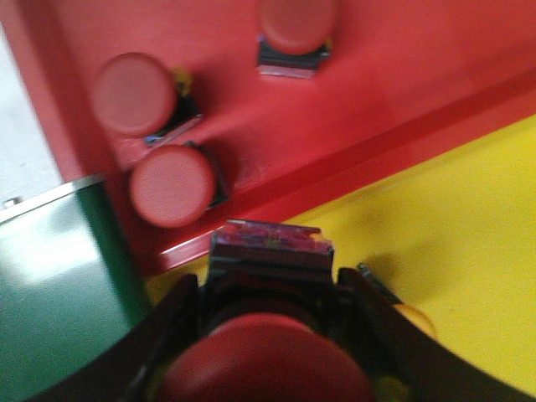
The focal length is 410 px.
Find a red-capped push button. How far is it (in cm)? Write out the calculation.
Position in the image: (173, 182)
Edge pixels: (142, 217), (204, 155)
Apparent size = sqrt((204 - 142)^2 + (217 - 155)^2) = 88 px
Actual size: about 4.1 cm
Distance = focal length * actual size / apparent size = 410 * 4.1 / 88 = 19.1 cm
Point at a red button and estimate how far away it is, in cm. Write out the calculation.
Position in the image: (135, 92)
Edge pixels: (98, 76), (171, 113)
Apparent size = sqrt((171 - 98)^2 + (113 - 76)^2) = 82 px
Actual size: about 3.6 cm
Distance = focal length * actual size / apparent size = 410 * 3.6 / 82 = 18.0 cm
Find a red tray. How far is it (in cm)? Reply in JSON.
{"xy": [421, 77], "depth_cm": 26.4}
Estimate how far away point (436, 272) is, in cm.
27.2
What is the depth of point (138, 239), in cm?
25.2
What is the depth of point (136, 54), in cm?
19.0
